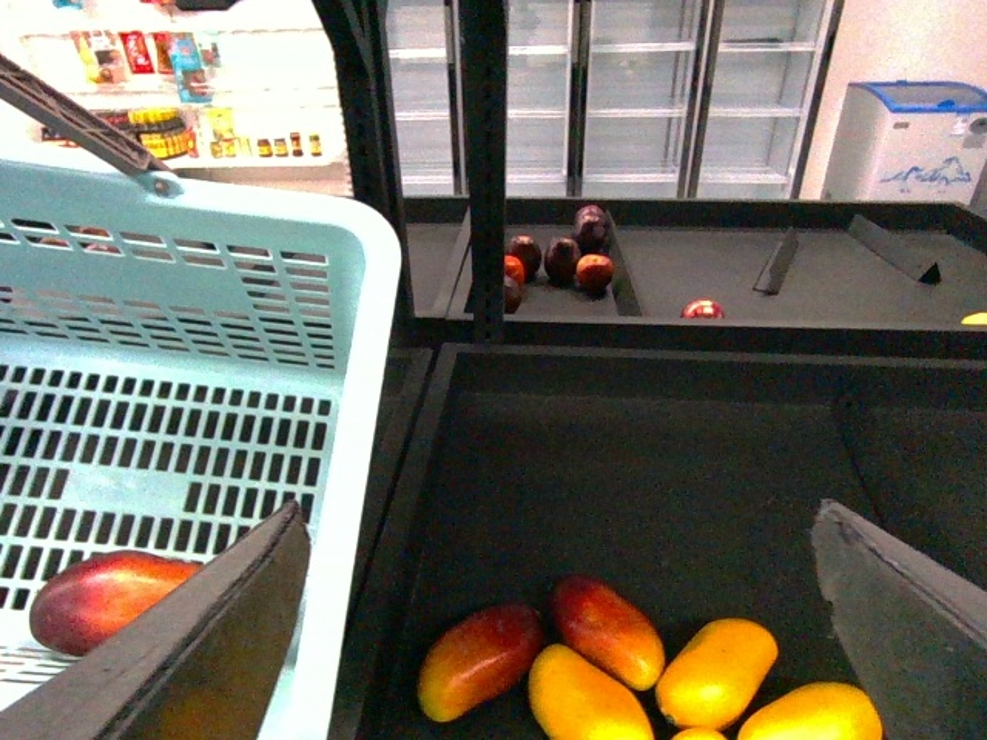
Input: Can you tell how far the basket at (196,327) is from the camera? I need it in m. Number only.
Output: 0.414
Input: on the wrist cam picture how far up or down is the deep red oval mango at (87,602) from where the fingers aim
I need it in m.
Output: 0.230 down
Input: left/right distance from the fingertips to the deep red oval mango at (87,602)
I need it in m.
Output: 0.253 to the left
